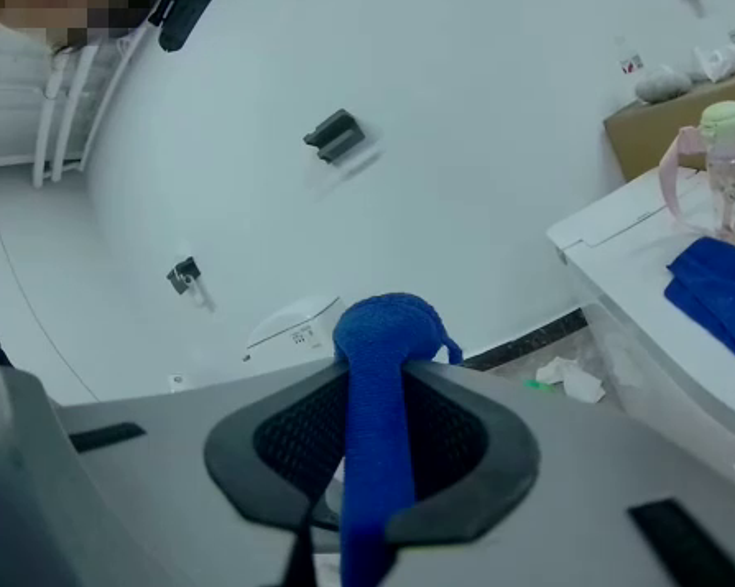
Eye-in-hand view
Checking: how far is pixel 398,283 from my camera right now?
Around 36.7 inches.
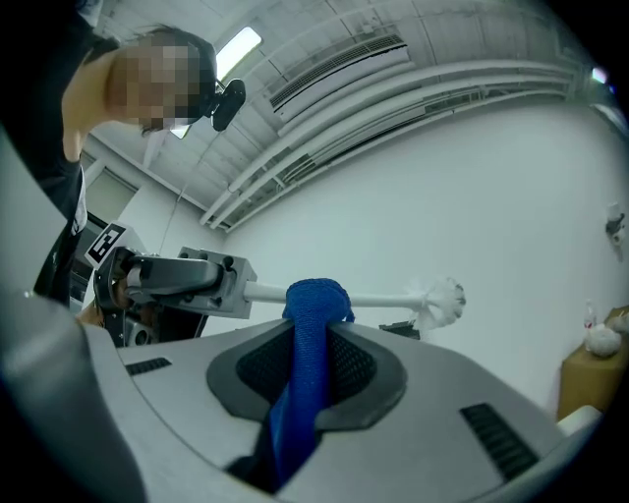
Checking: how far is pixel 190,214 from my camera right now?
Around 75.6 inches.
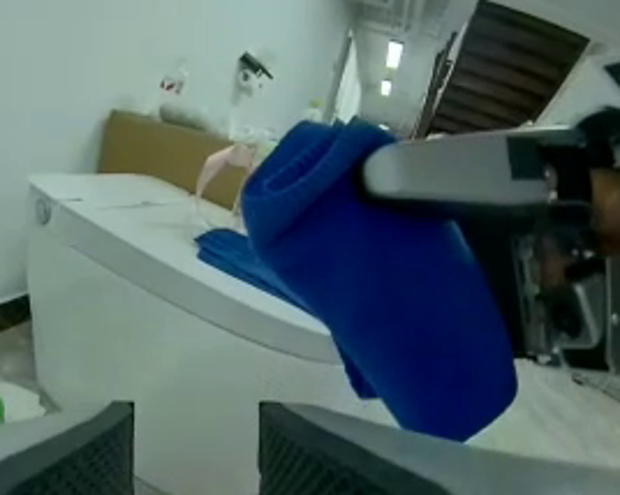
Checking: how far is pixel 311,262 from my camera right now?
Around 6.0 inches.
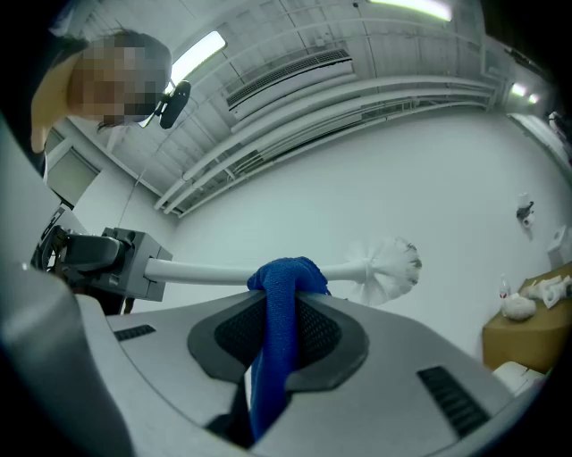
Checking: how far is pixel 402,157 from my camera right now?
Around 33.2 inches.
